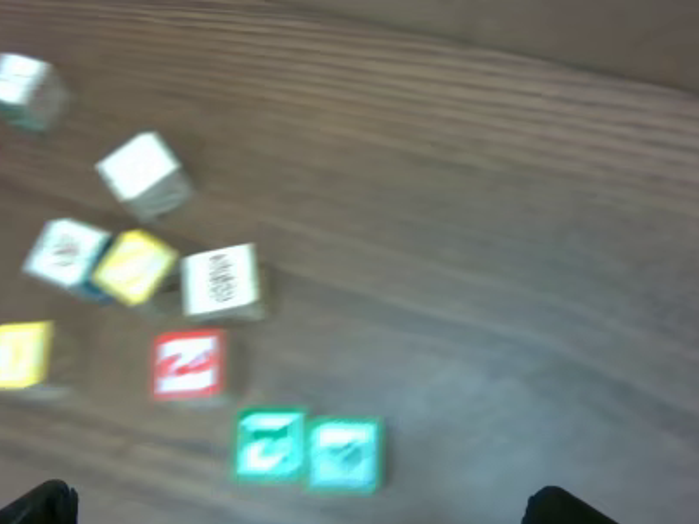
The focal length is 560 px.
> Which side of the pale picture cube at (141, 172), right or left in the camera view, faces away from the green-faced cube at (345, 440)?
left
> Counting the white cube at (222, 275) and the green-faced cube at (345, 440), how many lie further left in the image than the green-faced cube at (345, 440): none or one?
one
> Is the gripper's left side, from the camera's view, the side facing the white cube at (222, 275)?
yes
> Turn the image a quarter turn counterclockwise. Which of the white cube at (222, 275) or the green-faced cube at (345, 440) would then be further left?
the white cube
